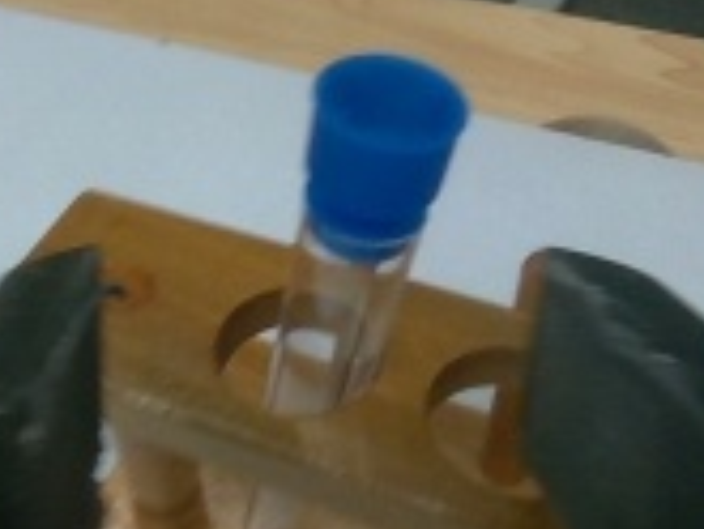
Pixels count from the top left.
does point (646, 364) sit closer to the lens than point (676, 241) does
Yep

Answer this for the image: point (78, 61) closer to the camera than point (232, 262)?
Nope

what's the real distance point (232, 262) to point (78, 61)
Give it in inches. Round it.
8 inches

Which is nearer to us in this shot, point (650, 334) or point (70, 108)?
Point (650, 334)

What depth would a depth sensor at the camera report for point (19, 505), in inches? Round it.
3 inches

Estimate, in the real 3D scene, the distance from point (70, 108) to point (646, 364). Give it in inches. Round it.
10 inches

